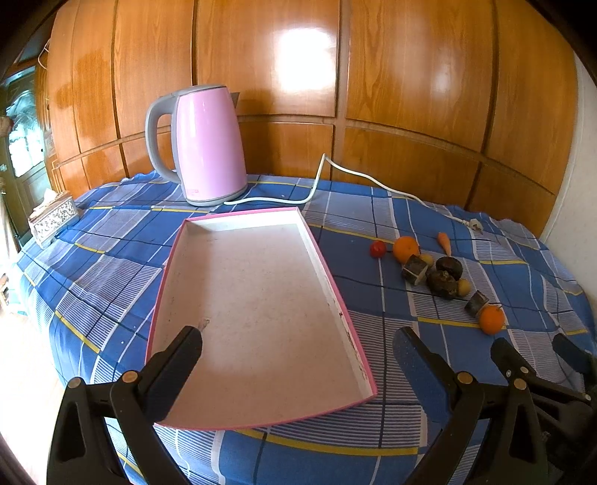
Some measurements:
please estimate depth for the desk at [373, 299]
Report lengths in centimeters. Reply in plain English. From the viewpoint of this photo, the desk at [373, 299] is 26.7 centimeters away.
In this image, is the pink tray at [298, 329] over 52 centimeters away from the camera? Write 1 for yes and 0 for no. 0
Of the two, the spot at [420, 80] and the spot at [119, 197], which one is farther back? Reply in plain English. Between the spot at [420, 80] and the spot at [119, 197], the greater distance from the camera belongs to the spot at [119, 197].
I want to know how far the spot at [283, 103] is from the camera. Report lengths in centimeters. Reply in plain English. The spot at [283, 103] lies at roughly 45.4 centimeters from the camera.
What depth does the camera see the spot at [350, 416] at, in centimeters? Reply in plain English. In camera coordinates, the spot at [350, 416] has a depth of 15.6 centimeters.
